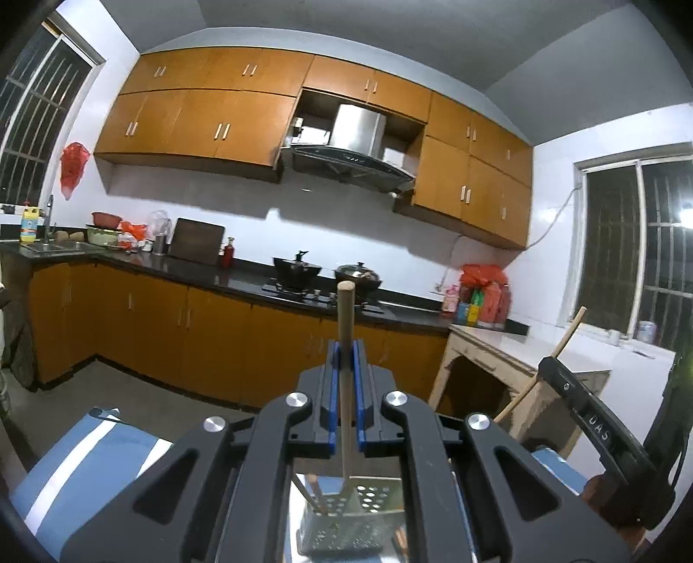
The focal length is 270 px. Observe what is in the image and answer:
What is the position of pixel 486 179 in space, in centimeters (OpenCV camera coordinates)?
(106.7, -78.9, 172.0)

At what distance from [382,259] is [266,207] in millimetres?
960

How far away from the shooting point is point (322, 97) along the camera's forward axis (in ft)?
4.986

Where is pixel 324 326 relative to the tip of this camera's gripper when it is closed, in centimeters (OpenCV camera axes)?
(-12.0, 20.3, 130.1)

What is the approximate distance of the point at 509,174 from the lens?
5.764 ft

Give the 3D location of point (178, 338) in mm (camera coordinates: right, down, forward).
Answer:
(-969, 321, 1296)

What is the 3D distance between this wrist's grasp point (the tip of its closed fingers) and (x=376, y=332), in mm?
1385

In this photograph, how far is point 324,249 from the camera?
1952 millimetres

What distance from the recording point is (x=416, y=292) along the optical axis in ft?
6.921

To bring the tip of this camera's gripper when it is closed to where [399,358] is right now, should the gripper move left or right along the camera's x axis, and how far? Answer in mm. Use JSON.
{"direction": "right", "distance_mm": 316}

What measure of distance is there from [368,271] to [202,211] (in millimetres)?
1333

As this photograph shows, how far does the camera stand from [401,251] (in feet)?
6.743

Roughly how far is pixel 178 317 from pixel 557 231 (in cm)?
264.1

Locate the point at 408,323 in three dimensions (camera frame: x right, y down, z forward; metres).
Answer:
(0.362, 0.239, 1.505)

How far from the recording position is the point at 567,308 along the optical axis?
1.420 meters

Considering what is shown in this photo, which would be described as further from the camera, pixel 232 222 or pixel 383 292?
pixel 383 292

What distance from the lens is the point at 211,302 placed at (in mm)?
1311

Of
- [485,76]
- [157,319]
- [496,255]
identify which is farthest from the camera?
[496,255]

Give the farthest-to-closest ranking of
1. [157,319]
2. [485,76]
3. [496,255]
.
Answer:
[496,255] > [485,76] > [157,319]

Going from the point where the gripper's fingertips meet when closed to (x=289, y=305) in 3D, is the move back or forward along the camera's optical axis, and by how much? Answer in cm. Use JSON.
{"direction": "forward", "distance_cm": 126.0}

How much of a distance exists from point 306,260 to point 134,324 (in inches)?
50.91

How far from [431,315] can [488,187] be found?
42.70 inches

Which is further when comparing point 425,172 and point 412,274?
point 412,274

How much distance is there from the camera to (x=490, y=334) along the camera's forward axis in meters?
1.419

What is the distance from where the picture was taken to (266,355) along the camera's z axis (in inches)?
55.00

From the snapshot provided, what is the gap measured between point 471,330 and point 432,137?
1331 mm
